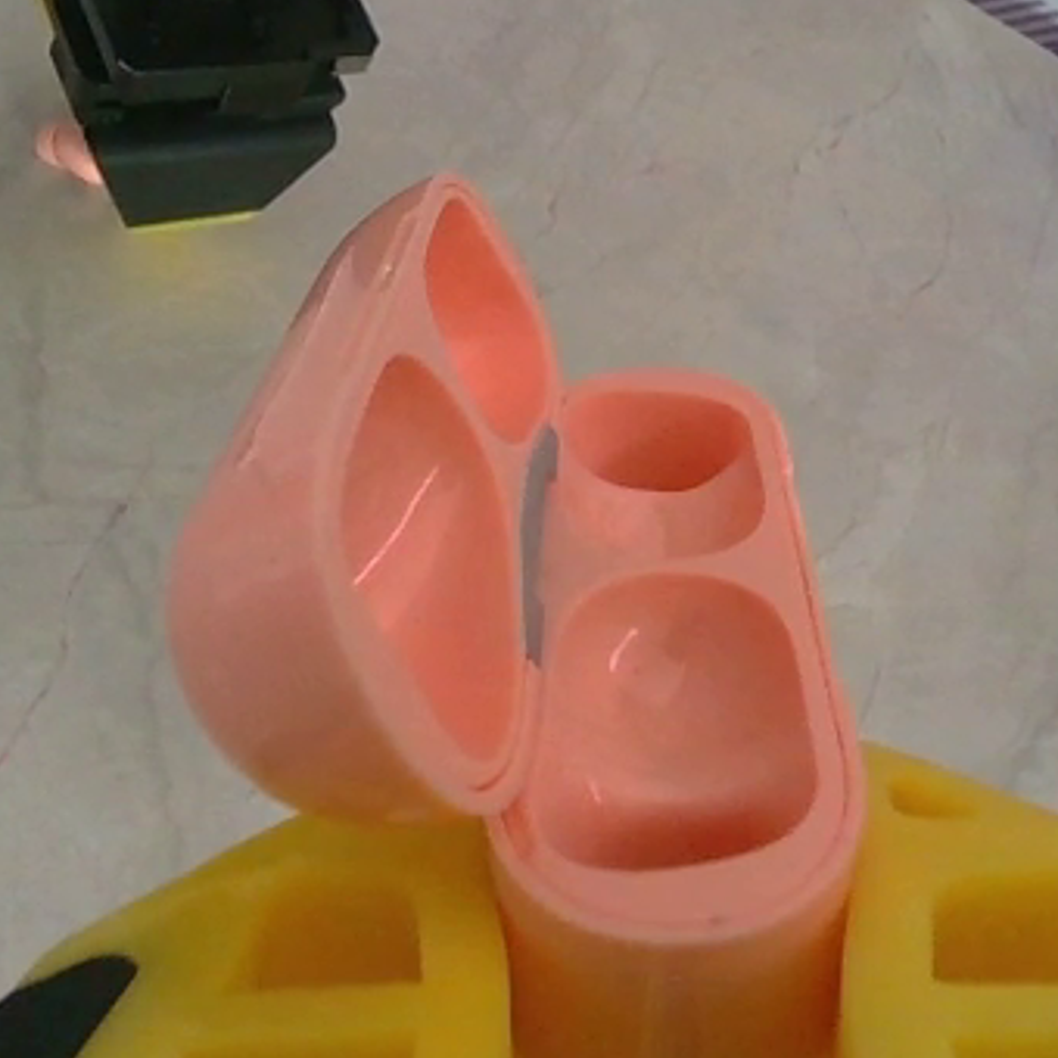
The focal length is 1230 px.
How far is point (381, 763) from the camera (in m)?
0.06
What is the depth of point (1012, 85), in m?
0.59
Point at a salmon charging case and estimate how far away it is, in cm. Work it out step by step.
Position in the image: (477, 589)
Edge pixels: (280, 348), (838, 943)
Size in pixels = √((838 - 280)² + (943 - 348)²) = 816 px
Physical size ≈ 4.4 cm
Depth = focal length × physical size / size in pixels = 1230 × 4.4 / 816 = 6.6 cm
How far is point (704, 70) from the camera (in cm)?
49.3
